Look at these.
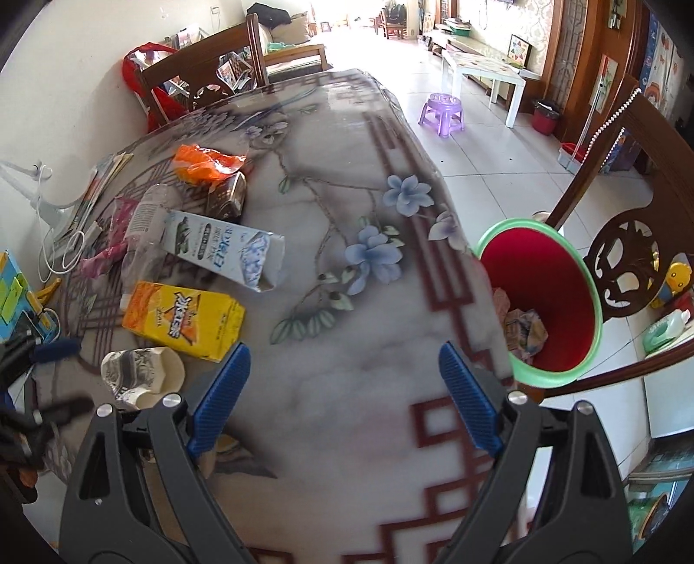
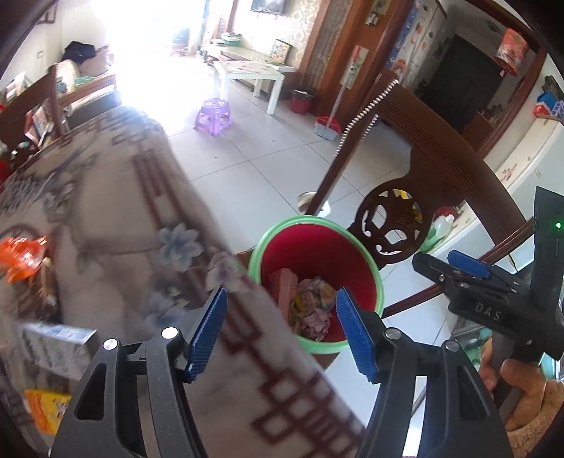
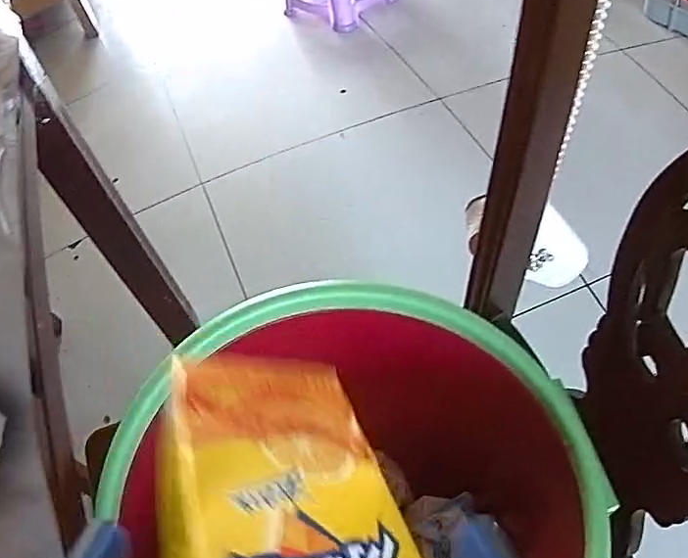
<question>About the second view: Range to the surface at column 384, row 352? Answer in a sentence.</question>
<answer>The estimated depth of the surface at column 384, row 352 from the camera is 2.7 inches.</answer>
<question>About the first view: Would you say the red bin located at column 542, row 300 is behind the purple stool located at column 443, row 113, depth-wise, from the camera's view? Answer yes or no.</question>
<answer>No</answer>
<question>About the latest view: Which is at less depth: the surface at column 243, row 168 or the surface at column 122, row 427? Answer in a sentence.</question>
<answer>Of the surface at column 122, row 427 and the surface at column 243, row 168, the one nearer the lens is the surface at column 122, row 427.</answer>
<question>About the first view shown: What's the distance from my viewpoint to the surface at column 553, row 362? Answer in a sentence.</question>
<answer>The surface at column 553, row 362 is at a depth of 13.2 inches.</answer>
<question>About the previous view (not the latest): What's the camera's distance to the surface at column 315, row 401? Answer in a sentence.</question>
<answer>From where the picture was taken, the surface at column 315, row 401 is about 7.1 inches away.</answer>
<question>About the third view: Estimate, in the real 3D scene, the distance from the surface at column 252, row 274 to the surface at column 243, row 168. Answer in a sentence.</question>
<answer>The segment joining the surface at column 252, row 274 and the surface at column 243, row 168 has a length of 11.7 inches.</answer>
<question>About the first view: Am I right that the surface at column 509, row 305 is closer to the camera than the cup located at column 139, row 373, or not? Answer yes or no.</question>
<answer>No</answer>
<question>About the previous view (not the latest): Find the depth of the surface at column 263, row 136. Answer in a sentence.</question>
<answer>The distance from the camera to the surface at column 263, row 136 comes out to 65.2 inches.</answer>
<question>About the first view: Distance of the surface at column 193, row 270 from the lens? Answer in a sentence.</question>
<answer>The photo places the surface at column 193, row 270 at a depth of 10.7 inches.</answer>
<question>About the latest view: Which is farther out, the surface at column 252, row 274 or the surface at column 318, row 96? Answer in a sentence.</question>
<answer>For the surface at column 252, row 274 versus the surface at column 318, row 96, the deeper object is the surface at column 318, row 96.</answer>
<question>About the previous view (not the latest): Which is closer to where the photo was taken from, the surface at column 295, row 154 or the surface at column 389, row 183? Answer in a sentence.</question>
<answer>Comparing the surface at column 295, row 154 with the surface at column 389, row 183, the nearer to the camera is the surface at column 389, row 183.</answer>
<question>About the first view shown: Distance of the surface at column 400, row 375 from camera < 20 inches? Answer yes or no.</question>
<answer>Yes</answer>
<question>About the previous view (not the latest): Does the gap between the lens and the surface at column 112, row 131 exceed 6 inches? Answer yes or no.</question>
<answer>Yes</answer>
